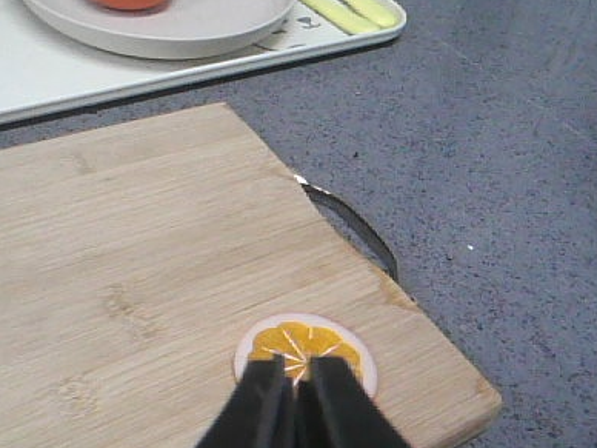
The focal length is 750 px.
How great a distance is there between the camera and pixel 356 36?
21.21 inches

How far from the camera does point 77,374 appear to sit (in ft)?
0.963

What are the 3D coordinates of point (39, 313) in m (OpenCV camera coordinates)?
(-0.108, 0.037, 0.313)

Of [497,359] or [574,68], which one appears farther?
[574,68]

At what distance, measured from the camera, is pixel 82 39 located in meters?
0.481

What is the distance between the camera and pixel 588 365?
35.3 centimetres

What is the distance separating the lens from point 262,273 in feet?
1.140

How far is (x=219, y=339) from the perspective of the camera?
1.035 feet

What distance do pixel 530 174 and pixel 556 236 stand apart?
0.055 metres

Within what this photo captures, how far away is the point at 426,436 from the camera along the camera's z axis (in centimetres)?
29.4

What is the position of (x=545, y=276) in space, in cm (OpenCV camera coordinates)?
(12.9, 2.7, 39.5)

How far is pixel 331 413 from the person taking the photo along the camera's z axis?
0.101 metres

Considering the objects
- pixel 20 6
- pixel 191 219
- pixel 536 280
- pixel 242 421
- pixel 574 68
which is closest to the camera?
pixel 242 421

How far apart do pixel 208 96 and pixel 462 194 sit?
171 mm

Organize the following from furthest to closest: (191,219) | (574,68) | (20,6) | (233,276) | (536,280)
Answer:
(574,68) > (20,6) > (536,280) > (191,219) > (233,276)

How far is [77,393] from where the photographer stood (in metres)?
0.288

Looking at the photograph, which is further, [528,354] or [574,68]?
[574,68]

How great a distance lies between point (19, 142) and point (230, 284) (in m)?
0.165

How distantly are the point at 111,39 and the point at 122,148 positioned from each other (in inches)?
4.01

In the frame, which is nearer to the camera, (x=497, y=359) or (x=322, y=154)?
(x=497, y=359)

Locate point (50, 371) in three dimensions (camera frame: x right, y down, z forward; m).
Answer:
(-0.096, 0.057, 0.293)

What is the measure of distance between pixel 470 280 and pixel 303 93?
18.2 centimetres

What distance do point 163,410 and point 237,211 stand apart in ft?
0.393
